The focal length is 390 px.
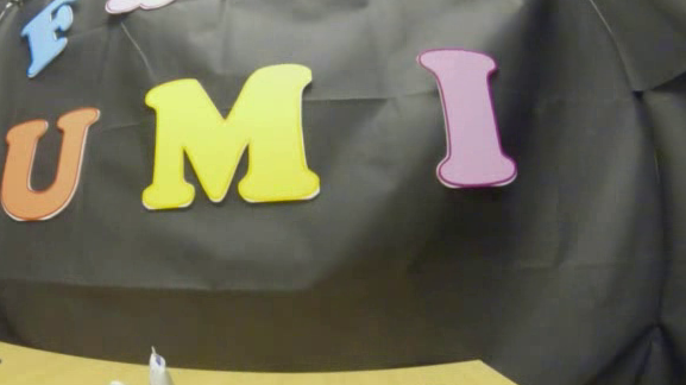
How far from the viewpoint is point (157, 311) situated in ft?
2.008

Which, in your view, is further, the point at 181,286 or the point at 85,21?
the point at 85,21

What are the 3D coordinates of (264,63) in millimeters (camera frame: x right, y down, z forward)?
(-156, -319, 766)

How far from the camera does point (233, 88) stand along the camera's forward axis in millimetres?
756

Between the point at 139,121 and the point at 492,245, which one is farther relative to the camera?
the point at 139,121

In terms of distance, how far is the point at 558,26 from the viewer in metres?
0.695

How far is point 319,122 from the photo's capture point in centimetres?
71.4

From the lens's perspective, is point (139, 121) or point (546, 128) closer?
point (546, 128)

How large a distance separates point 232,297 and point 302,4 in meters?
0.756

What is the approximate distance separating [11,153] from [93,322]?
0.587m

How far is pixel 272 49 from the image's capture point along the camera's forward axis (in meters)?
0.775

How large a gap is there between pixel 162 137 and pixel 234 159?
7.30 inches

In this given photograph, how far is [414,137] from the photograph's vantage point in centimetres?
67.0

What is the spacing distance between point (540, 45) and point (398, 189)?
50.1cm

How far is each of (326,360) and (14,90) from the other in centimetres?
118.3

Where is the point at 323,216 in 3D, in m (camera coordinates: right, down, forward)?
(-0.033, 0.048, 0.662)

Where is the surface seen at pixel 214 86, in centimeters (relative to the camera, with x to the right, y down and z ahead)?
(-26.5, -26.8, 76.1)

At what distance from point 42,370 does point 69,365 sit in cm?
6.2

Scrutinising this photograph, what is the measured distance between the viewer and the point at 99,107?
765 millimetres

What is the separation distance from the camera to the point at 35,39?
32.38 inches

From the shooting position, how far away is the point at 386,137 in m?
0.683
